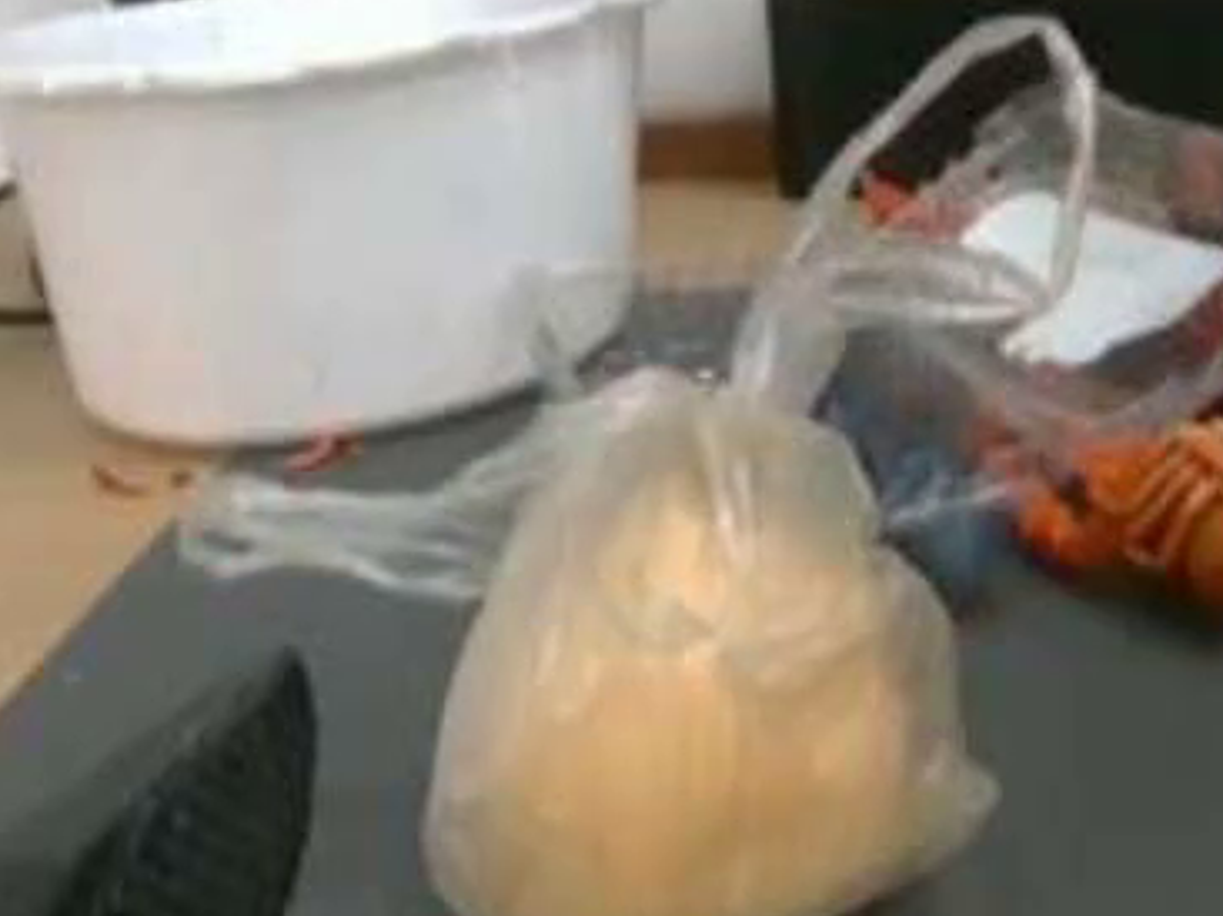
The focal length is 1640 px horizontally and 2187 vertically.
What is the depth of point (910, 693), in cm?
26.6
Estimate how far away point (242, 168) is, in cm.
46.4
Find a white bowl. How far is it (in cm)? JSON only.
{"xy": [315, 195], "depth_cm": 47.1}
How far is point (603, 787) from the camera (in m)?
0.252
